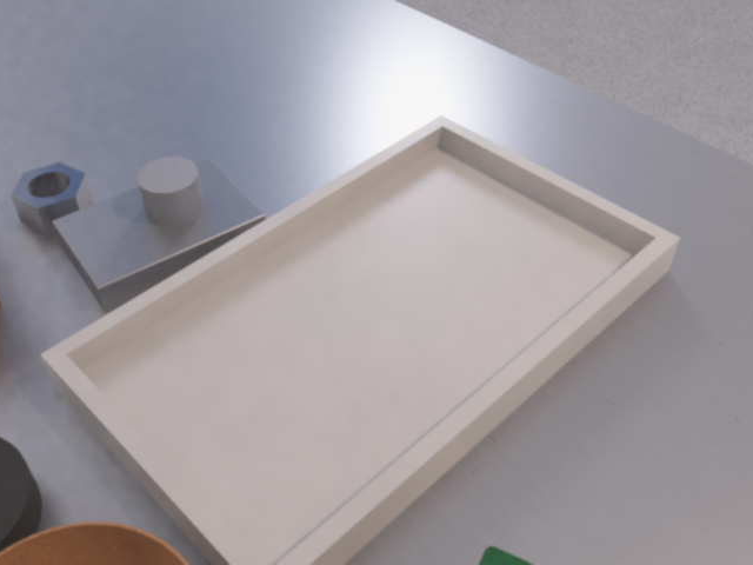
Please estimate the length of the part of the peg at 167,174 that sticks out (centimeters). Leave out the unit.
2.4

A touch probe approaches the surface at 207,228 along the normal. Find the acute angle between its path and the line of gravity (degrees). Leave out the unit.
0

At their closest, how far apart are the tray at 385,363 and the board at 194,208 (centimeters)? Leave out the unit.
1.0

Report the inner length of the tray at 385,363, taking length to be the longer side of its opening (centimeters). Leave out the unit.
26.5

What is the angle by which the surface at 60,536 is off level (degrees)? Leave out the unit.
79

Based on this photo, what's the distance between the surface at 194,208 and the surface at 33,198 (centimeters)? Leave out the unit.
9.8

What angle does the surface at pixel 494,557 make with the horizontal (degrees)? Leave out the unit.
0

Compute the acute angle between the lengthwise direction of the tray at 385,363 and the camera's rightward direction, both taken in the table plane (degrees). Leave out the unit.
45

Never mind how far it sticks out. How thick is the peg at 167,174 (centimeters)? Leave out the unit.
3.3

